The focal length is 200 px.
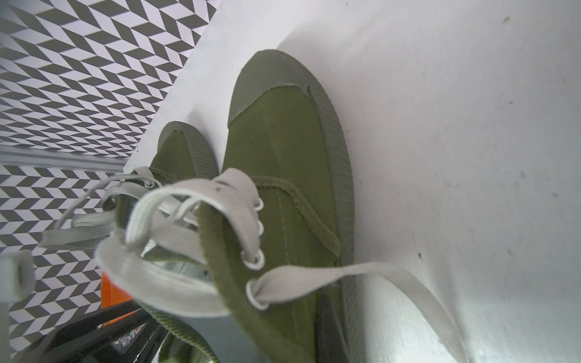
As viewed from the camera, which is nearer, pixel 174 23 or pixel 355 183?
pixel 355 183

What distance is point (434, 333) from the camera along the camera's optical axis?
106mm

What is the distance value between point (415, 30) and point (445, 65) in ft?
0.087

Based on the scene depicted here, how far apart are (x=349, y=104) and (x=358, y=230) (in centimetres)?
7.7

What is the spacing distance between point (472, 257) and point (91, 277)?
823mm

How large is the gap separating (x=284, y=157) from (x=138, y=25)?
0.315 m

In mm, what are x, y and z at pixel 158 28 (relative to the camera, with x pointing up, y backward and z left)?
(201, -278, 191)

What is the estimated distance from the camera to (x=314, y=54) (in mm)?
155

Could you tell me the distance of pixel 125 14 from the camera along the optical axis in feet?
0.847

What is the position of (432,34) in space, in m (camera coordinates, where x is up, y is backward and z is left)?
(0.076, -0.108, -0.072)

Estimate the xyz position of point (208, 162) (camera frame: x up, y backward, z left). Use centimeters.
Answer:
(2.5, -23.7, 10.3)

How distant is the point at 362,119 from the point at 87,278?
794 millimetres

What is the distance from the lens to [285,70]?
0.466 feet

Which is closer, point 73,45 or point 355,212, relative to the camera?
point 355,212

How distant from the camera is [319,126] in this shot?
127mm

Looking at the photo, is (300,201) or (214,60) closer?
(300,201)

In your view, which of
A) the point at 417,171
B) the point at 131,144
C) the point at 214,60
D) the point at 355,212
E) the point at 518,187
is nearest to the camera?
the point at 518,187

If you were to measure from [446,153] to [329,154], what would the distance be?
0.060 meters

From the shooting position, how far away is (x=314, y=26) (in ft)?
0.513

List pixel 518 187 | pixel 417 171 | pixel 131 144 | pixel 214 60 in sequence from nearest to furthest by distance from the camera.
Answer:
pixel 518 187 → pixel 417 171 → pixel 214 60 → pixel 131 144

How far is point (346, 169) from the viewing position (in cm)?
12.7

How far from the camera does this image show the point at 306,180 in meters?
0.114

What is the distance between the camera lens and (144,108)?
0.409 metres
